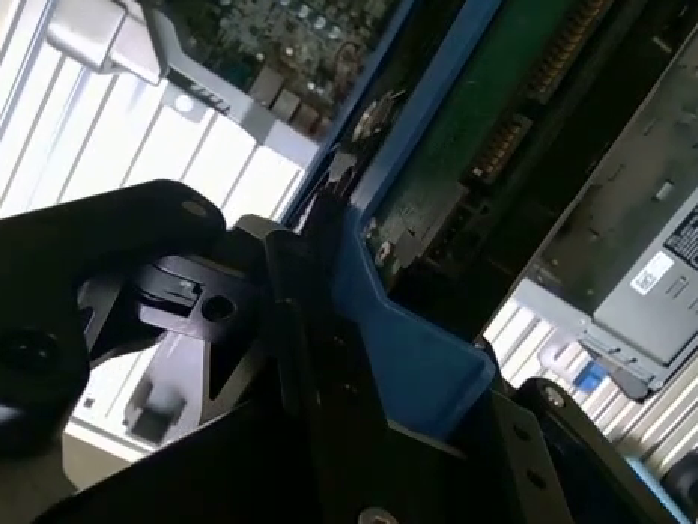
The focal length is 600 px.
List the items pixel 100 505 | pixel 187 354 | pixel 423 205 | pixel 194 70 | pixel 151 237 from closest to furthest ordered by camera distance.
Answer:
1. pixel 100 505
2. pixel 151 237
3. pixel 423 205
4. pixel 194 70
5. pixel 187 354

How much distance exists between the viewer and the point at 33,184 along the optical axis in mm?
493

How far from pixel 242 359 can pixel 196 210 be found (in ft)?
0.098

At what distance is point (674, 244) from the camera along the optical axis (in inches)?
13.87

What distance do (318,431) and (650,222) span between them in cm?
34.8

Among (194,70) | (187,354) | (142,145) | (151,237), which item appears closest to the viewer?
(151,237)

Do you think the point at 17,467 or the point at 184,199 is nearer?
the point at 17,467

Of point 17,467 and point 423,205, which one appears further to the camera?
point 423,205

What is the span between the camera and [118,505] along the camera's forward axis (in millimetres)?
63

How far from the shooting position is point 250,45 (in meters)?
0.444

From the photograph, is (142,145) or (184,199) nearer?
(184,199)

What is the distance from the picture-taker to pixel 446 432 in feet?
0.379

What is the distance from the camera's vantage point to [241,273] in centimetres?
11.3

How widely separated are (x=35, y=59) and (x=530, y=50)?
0.455 meters

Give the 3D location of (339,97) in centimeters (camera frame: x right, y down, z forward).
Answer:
(-0.7, -12.6, 45.7)

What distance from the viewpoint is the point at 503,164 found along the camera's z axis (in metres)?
0.119

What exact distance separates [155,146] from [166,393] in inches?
8.94

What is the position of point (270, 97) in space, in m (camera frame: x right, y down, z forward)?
(-0.057, -0.119, 0.432)

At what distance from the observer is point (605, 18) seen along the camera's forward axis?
0.112 m

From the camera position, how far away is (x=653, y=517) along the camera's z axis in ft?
0.320

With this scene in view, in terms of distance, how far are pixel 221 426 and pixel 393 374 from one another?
44 millimetres

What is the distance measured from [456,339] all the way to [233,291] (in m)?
0.044

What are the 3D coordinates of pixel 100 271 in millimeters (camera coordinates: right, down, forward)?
(-38, 2, 91)
